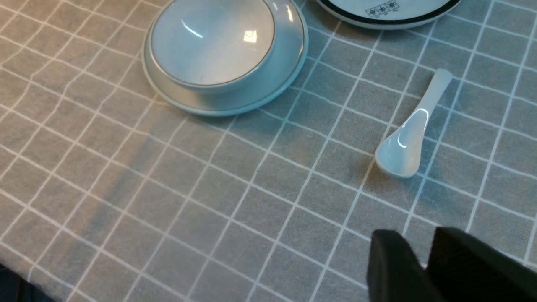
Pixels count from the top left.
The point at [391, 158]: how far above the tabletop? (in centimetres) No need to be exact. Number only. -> 2
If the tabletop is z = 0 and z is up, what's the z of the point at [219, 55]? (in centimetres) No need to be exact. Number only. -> 5
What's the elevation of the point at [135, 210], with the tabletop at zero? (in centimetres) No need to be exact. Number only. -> 0
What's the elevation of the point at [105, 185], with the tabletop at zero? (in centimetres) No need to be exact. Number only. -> 0
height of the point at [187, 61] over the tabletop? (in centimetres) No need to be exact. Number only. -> 5
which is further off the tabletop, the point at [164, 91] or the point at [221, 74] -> point at [221, 74]
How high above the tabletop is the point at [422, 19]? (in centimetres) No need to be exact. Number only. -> 2
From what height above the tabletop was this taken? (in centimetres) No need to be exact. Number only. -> 35
